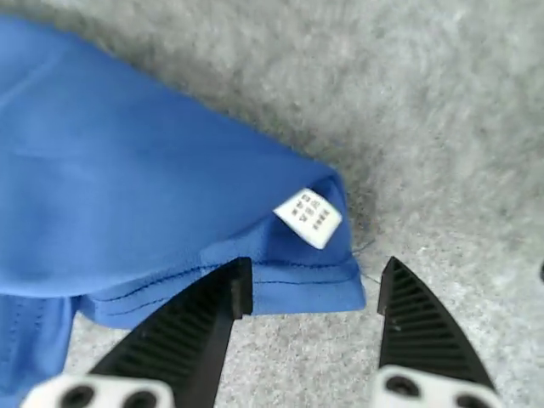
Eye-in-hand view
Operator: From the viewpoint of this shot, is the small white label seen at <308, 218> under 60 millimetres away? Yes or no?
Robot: no
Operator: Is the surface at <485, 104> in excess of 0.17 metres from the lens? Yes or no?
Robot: no
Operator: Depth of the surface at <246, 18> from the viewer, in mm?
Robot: Close to 115 millimetres.
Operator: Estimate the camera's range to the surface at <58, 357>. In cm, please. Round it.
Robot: Estimated at 13 centimetres.
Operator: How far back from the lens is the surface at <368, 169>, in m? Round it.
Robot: Around 0.13 metres.
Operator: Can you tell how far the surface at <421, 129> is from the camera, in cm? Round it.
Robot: It's 12 centimetres away.
